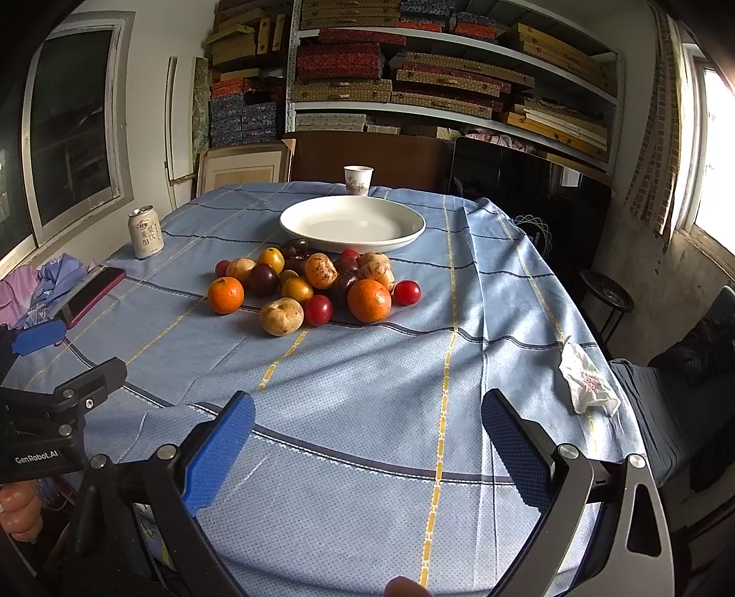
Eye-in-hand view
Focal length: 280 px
- distance from camera to the surface at (572, 316): 12.6 inches.
- closer: the surface at (387, 382) or the surface at (472, 93): The surface at (387, 382).
- closest to lens, the surface at (478, 532) or the crumpled tissue at (588, 381): The surface at (478, 532).
- closer to camera (the surface at (513, 343) vs the surface at (270, 252)): The surface at (513, 343).
